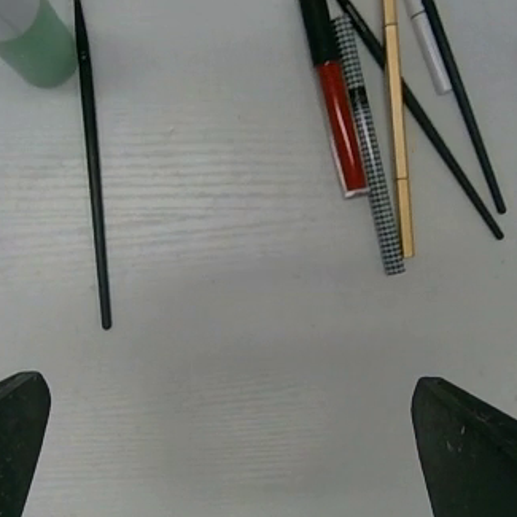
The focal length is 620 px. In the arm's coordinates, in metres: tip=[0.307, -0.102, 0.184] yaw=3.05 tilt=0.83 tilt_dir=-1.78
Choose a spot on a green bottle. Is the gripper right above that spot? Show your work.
Green bottle: at (15, 11)
Where the gripper would land: (204, 328)
Gap right in the image ≈ -0.068 m
Gap up in the image ≈ 0.116 m
Image right, in the arm's axes = (cos(yaw), sin(yaw)) = (cos(3.05), sin(3.05)) = (-0.996, 0.091)
Image up, in the arm's axes = (-sin(yaw), cos(yaw)) = (-0.091, -0.996)
Move = gap right × image right + gap up × image up = -0.068 × (-0.996, 0.091) + 0.116 × (-0.091, -0.996) = (0.057, -0.122) m
New position = tip + move = (0.307, -0.102) + (0.057, -0.122) = (0.364, -0.224) m
Distance to move = √(0.057² + (-0.122)²) = 0.135 m
Lined up (within 0.02 m)? 0.135 ≥ 0.02, so no
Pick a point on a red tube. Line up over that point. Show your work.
Red tube: at (339, 107)
Where the gripper would land: (204, 328)
Gap right in the image ≈ 0.064 m
Gap up in the image ≈ 0.107 m
Image right, in the arm's axes = (cos(yaw), sin(yaw)) = (cos(3.05), sin(3.05)) = (-0.996, 0.091)
Image up, in the arm's axes = (-sin(yaw), cos(yaw)) = (-0.091, -0.996)
Move = gap right × image right + gap up × image up = 0.064 × (-0.996, 0.091) + 0.107 × (-0.091, -0.996) = (-0.073, -0.101) m
New position = tip + move = (0.307, -0.102) + (-0.073, -0.101) = (0.234, -0.203) m
Distance to move = √((-0.073)² + (-0.101)²) = 0.125 m
Lined up to begin with (within 0.02 m)? 0.125 ≥ 0.02, so no
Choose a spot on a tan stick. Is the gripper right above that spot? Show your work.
Tan stick: at (393, 83)
Where the gripper would land: (204, 328)
Gap right in the image ≈ 0.091 m
Gap up in the image ≈ 0.119 m
Image right, in the arm's axes = (cos(yaw), sin(yaw)) = (cos(3.05), sin(3.05)) = (-0.996, 0.091)
Image up, in the arm's axes = (-sin(yaw), cos(yaw)) = (-0.091, -0.996)
Move = gap right × image right + gap up × image up = 0.091 × (-0.996, 0.091) + 0.119 × (-0.091, -0.996) = (-0.101, -0.110) m
New position = tip + move = (0.307, -0.102) + (-0.101, -0.110) = (0.206, -0.212) m
Distance to move = √((-0.101)² + (-0.110)²) = 0.149 m
Lined up (within 0.02 m)? 0.149 ≥ 0.02, so no
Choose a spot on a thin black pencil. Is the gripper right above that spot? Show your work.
Thin black pencil: at (91, 163)
Where the gripper would land: (204, 328)
Gap right in the image ≈ -0.055 m
Gap up in the image ≈ 0.080 m
Image right, in the arm's axes = (cos(yaw), sin(yaw)) = (cos(3.05), sin(3.05)) = (-0.996, 0.091)
Image up, in the arm's axes = (-sin(yaw), cos(yaw)) = (-0.091, -0.996)
Move = gap right × image right + gap up × image up = -0.055 × (-0.996, 0.091) + 0.080 × (-0.091, -0.996) = (0.048, -0.085) m
New position = tip + move = (0.307, -0.102) + (0.048, -0.085) = (0.355, -0.187) m
Distance to move = √(0.048² + (-0.085)²) = 0.098 m
Lined up (within 0.02 m)? 0.098 ≥ 0.02, so no
